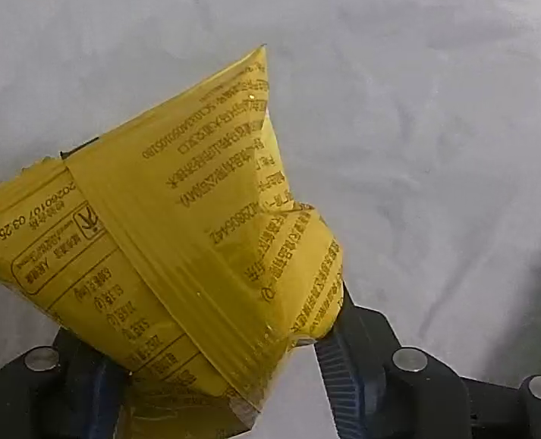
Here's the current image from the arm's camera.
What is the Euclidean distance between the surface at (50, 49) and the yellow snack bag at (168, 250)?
9.5 in

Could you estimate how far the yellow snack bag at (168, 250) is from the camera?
3.2 in

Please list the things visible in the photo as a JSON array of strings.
["crumpled yellow printed wrapper", "black gripper parts with round metallic fasteners", "pale grey surface"]

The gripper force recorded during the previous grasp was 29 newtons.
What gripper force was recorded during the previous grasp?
The recorded gripper force was 29 newtons.

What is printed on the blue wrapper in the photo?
The wrapper is yellow, not blue.

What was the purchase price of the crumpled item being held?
The price of the item cannot be determined from the photo.

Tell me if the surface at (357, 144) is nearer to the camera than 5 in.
no

